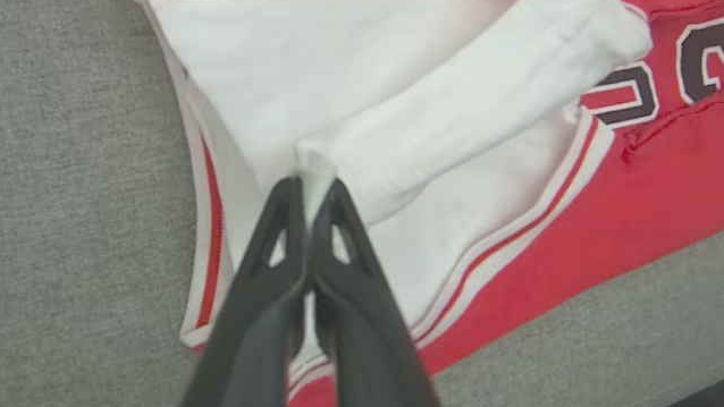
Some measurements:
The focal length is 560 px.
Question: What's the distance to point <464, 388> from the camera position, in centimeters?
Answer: about 20.1 centimeters

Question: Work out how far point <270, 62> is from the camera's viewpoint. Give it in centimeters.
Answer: about 15.1 centimeters

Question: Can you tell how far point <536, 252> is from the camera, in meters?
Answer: about 0.208 meters

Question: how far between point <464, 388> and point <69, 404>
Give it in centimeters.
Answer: about 12.7 centimeters

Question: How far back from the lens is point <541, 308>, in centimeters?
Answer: about 21.1 centimeters

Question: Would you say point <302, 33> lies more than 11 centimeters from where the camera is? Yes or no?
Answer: yes

